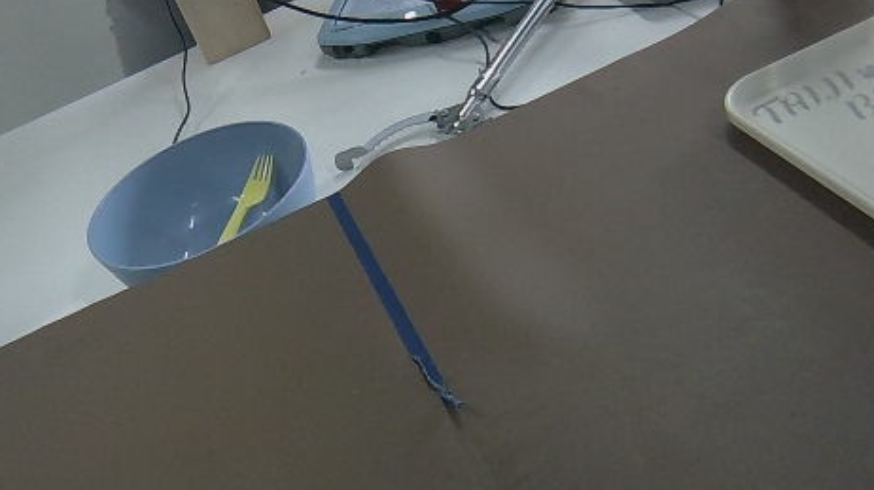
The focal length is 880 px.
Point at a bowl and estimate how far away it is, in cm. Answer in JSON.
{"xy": [161, 218], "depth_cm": 77.8}
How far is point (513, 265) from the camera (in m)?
0.518
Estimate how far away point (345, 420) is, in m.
0.473
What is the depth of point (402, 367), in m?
0.487
